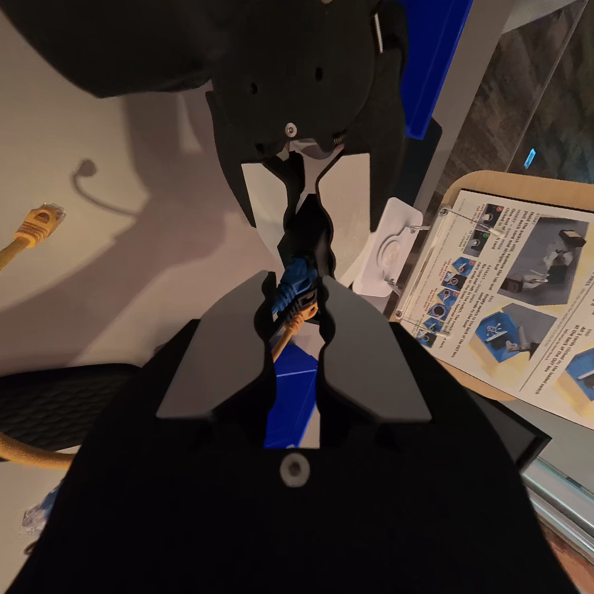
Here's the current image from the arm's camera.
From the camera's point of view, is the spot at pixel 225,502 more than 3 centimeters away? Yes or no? yes
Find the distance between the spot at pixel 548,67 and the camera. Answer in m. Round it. ~2.00 meters
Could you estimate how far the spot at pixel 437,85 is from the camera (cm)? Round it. ~35 centimeters
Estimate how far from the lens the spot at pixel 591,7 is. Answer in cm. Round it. ~200 centimeters
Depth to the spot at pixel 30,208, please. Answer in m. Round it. ~0.25 meters
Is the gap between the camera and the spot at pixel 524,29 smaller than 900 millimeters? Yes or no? no
